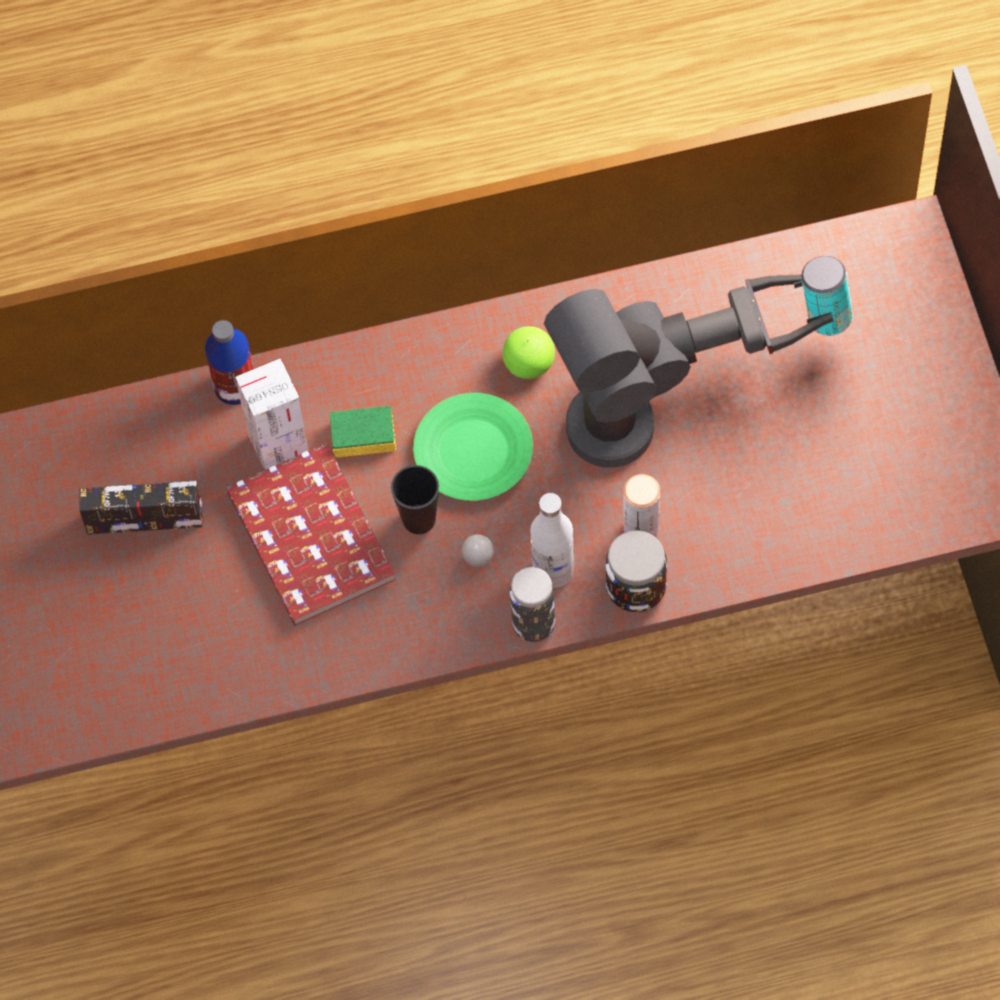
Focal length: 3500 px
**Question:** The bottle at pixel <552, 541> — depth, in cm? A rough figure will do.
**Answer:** about 501 cm

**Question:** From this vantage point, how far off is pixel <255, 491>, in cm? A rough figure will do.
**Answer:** about 520 cm

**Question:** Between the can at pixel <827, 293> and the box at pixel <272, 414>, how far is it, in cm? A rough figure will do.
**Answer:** about 83 cm

